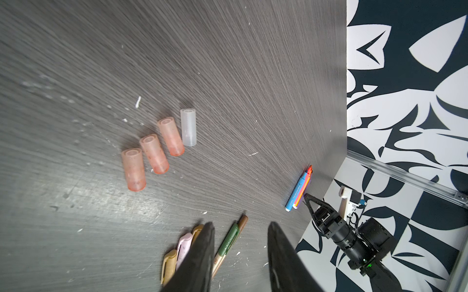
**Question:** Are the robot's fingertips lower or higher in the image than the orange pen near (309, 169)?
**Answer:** Lower

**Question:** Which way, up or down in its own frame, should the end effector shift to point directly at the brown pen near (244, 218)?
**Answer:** Down

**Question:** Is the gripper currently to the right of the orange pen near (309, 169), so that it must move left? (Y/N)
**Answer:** N

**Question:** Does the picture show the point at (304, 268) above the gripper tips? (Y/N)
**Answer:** N

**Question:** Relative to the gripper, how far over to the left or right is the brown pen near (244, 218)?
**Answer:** Right 12 mm

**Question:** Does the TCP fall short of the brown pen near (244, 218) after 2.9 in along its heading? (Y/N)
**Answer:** Y

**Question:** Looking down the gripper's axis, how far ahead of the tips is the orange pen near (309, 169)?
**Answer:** 330 mm

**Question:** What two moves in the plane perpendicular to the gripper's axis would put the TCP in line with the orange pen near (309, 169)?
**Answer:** Right 210 mm; down 201 mm

